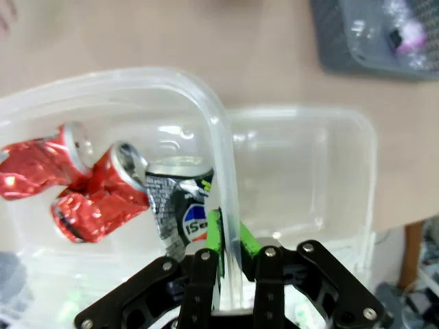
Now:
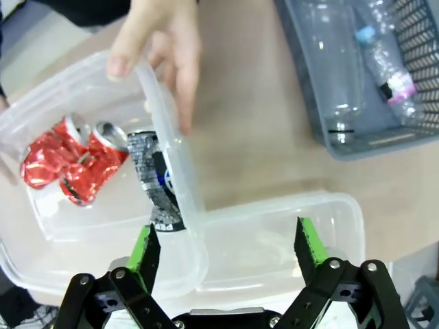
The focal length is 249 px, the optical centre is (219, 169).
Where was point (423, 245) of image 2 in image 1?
[416, 217]
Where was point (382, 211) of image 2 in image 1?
[381, 166]
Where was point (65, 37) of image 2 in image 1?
out of view
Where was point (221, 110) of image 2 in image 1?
[227, 24]
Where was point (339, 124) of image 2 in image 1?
hidden
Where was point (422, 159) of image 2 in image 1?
[422, 123]
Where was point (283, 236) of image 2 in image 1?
[275, 173]
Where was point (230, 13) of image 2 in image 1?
out of view
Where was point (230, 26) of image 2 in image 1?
out of view
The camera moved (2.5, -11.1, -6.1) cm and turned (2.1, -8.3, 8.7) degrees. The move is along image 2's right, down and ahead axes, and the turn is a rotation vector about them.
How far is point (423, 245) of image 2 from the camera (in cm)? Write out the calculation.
Same point in image 1: (416, 217)
Lens distortion: too large to triangulate
Depth ≈ 36.8 cm
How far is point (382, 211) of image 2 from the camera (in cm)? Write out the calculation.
Same point in image 1: (381, 166)
Lens distortion: too large to triangulate
Depth ≈ 37.4 cm
